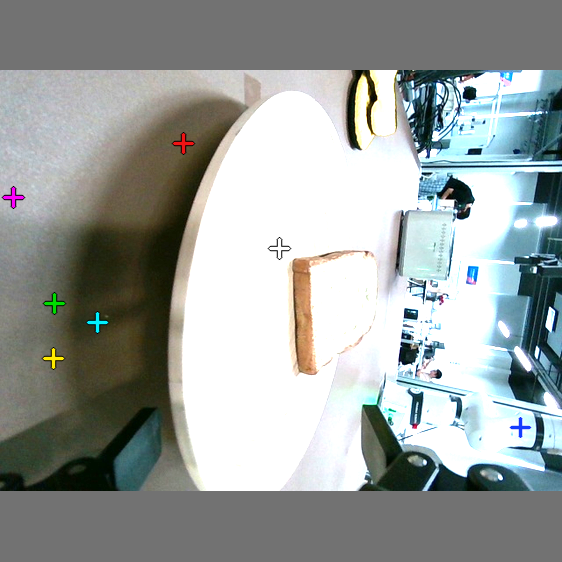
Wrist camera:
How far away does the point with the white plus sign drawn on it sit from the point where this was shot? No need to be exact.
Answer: 12 inches
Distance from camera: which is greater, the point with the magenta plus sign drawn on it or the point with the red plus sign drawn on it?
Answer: the point with the red plus sign drawn on it
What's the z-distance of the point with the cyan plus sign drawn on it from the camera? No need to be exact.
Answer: 6 inches
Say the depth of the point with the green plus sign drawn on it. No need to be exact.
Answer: 5 inches
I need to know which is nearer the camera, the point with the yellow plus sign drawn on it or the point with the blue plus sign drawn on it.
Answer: the point with the yellow plus sign drawn on it
